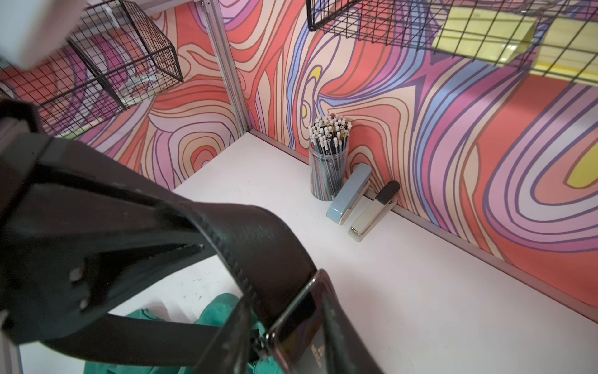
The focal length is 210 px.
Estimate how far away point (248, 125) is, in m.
0.762
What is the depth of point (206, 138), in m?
0.692
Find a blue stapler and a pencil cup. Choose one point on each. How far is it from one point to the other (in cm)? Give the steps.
Blue stapler: pixel (356, 186), depth: about 49.0 cm
Pencil cup: pixel (327, 165), depth: about 45.9 cm
Difference in the image plane: about 8.5 cm
Depth difference = 49.0 - 45.9 = 3.1 cm
Distance = sqrt(difference in the image plane^2 + depth difference^2) = sqrt(8.5^2 + 3.1^2) = 9.0 cm
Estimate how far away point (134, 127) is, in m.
0.532
